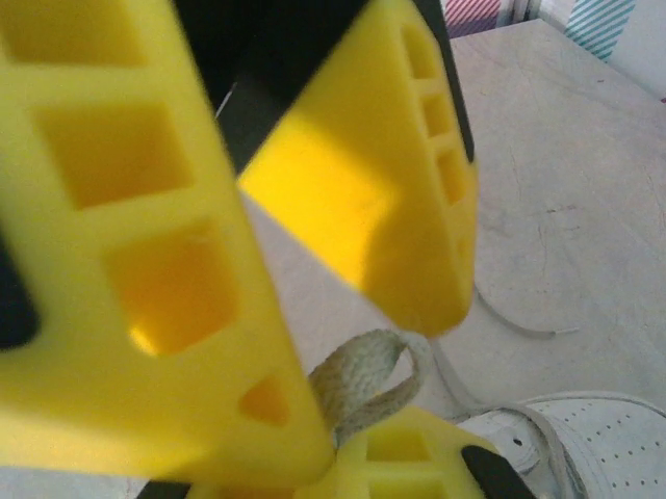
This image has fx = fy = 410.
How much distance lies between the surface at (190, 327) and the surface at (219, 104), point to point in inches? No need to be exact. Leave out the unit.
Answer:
3
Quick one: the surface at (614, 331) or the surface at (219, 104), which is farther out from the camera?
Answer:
surface at (614, 331)
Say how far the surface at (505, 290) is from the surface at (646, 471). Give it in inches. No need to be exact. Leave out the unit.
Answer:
6
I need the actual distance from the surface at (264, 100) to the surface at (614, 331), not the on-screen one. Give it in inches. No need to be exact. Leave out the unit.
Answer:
12
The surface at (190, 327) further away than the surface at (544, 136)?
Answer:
no
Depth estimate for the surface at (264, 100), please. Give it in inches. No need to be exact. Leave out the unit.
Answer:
4
